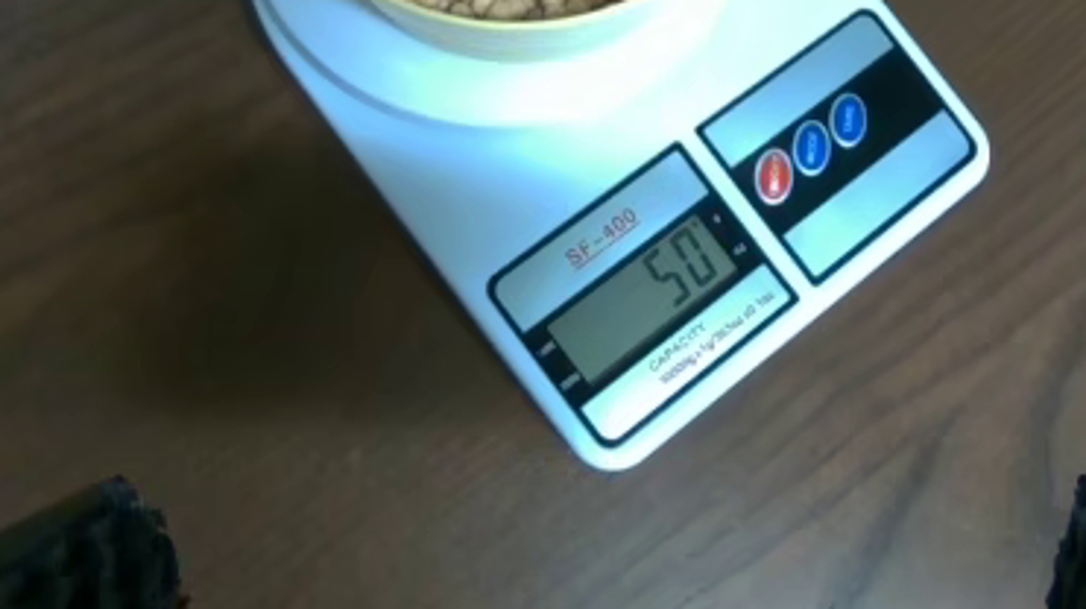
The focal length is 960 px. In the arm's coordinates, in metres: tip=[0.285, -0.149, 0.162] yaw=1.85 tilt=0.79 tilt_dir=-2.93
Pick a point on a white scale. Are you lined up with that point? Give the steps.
White scale: at (657, 188)
Spot straight below the gripper: (575, 545)
Gap right in the picture ≈ 0.019 m
Gap up in the picture ≈ 0.093 m
Picture right, in the arm's axes = (cos(yaw), sin(yaw)) = (cos(1.85), sin(1.85)) = (-0.276, 0.961)
Picture up, in the arm's axes = (-sin(yaw), cos(yaw)) = (-0.961, -0.276)
Move = gap right * picture right + gap up * picture up = 0.019 * (-0.276, 0.961) + 0.093 * (-0.961, -0.276) = (-0.095, -0.007) m
New position = tip + move = (0.285, -0.149) + (-0.095, -0.007) = (0.190, -0.156) m
Distance to move = sqrt((-0.095)^2 + (-0.007)^2) = 0.095 m
Lined up (within 0.02 m)? 0.095 >= 0.02, so no
